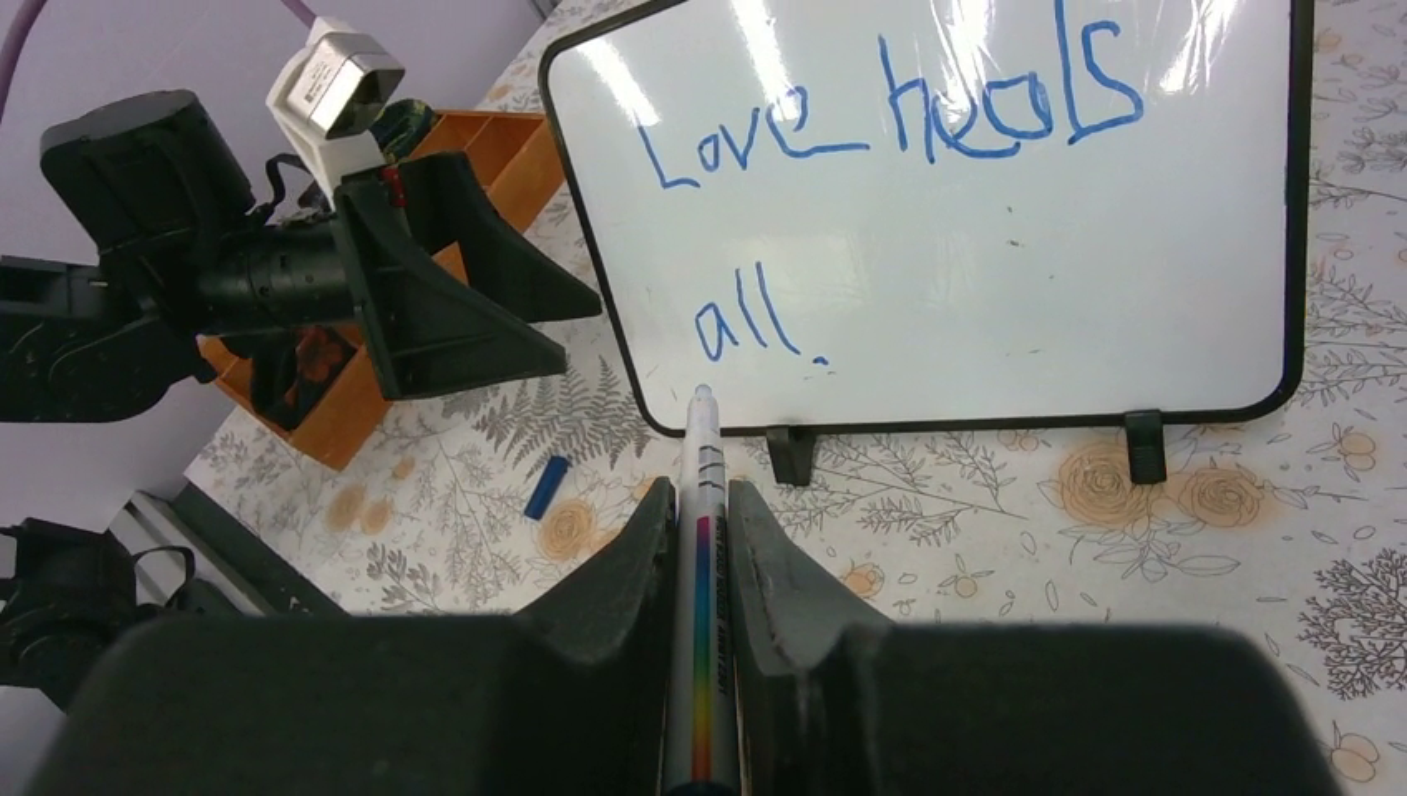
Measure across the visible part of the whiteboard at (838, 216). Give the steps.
Actual span ≈ 30.0 cm
Opposite edges: (581, 216), (1303, 216)
Apparent span = 1303 − 581 = 722 px
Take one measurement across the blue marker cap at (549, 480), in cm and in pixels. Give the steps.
Actual span ≈ 4.2 cm
Opposite edges: (531, 518), (561, 457)
Apparent span = √((561 − 531)² + (518 − 457)²) = 68 px
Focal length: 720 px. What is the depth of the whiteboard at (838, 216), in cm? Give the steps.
Depth = focal length × actual span ÷ apparent span = 720 × 30.0 ÷ 722 = 29.9 cm
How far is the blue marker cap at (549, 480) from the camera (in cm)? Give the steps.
Depth = focal length × actual span ÷ apparent span = 720 × 4.2 ÷ 68 = 44.5 cm
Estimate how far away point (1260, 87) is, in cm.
22.9
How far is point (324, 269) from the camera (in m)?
0.346
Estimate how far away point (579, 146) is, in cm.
35.7
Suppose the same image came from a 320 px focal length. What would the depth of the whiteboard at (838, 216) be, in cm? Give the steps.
Depth = focal length × actual span ÷ apparent span = 320 × 30.0 ÷ 722 = 13.3 cm
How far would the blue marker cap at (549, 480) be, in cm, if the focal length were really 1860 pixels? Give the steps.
Depth = focal length × actual span ÷ apparent span = 1860 × 4.2 ÷ 68 = 114.9 cm
